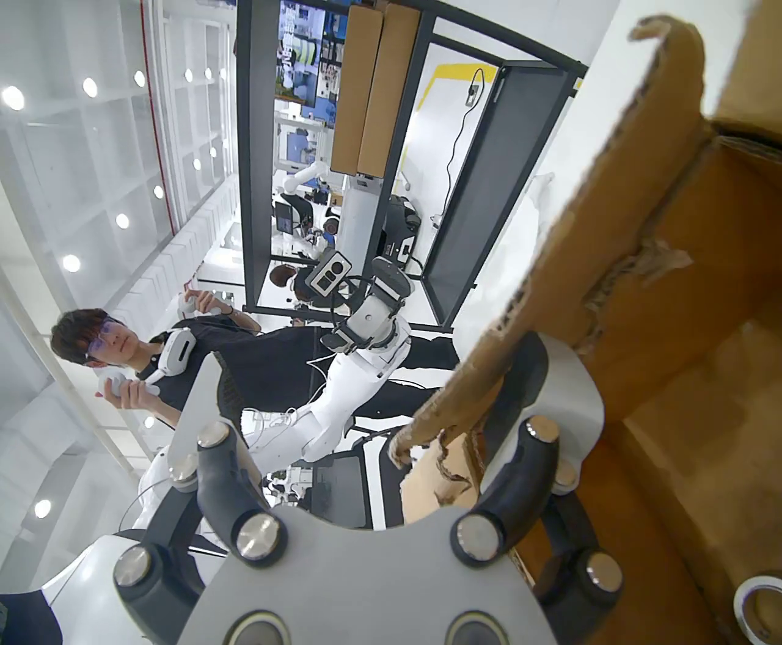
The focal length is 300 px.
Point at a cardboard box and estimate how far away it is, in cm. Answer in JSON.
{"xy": [400, 21], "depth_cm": 51.7}
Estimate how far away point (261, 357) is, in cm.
99.2
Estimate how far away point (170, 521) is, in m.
0.069
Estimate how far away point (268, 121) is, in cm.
68.6
